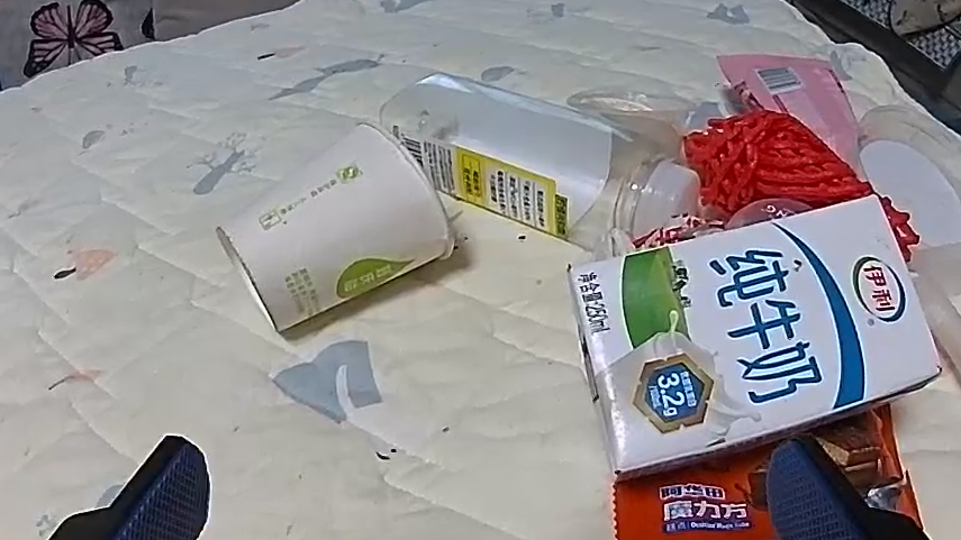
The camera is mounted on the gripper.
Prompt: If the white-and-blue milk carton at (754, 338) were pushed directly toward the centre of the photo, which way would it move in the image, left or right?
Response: left

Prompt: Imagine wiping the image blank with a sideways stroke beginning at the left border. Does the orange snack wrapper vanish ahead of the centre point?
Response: no

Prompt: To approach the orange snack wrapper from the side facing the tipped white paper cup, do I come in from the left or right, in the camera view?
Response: left

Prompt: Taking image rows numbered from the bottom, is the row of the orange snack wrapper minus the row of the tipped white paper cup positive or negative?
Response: negative

